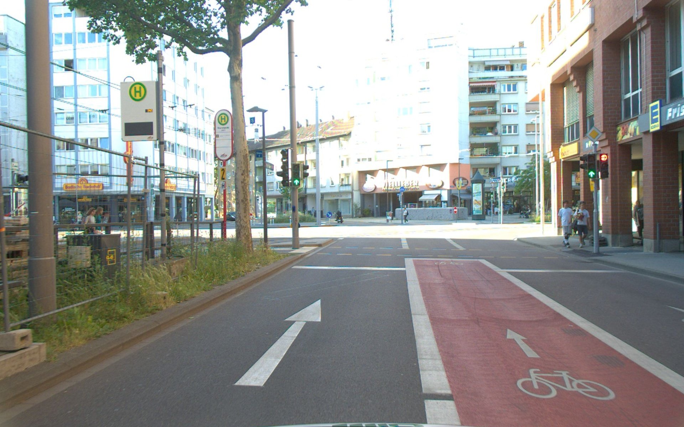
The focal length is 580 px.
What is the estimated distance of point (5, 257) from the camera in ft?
17.1

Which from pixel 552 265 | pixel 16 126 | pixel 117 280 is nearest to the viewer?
pixel 16 126

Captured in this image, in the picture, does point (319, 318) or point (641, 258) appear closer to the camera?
point (319, 318)

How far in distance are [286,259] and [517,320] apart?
8986 millimetres

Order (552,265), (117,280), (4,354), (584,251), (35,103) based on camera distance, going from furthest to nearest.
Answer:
1. (584,251)
2. (552,265)
3. (117,280)
4. (35,103)
5. (4,354)

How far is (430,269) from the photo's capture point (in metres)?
14.6

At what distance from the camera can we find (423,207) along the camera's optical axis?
70867mm

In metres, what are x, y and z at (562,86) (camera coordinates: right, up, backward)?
(10.78, 5.91, -28.82)

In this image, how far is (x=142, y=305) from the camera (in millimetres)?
7871

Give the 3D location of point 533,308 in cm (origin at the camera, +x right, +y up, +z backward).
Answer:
(292, -147, -903)

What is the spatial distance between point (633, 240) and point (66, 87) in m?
64.0

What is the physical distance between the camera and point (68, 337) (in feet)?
19.7

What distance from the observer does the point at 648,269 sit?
1391 cm

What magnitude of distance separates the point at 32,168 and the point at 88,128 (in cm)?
6425

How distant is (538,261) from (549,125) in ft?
47.8

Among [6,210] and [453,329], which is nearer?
[6,210]

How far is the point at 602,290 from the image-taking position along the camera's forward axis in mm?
10972

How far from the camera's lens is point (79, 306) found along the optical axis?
634 centimetres

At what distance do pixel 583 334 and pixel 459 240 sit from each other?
20793mm

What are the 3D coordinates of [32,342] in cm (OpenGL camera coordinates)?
(-285, -114, -520)

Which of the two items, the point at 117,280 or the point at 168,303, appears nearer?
the point at 117,280

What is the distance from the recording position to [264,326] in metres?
7.52

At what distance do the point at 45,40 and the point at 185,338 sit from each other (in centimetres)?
355
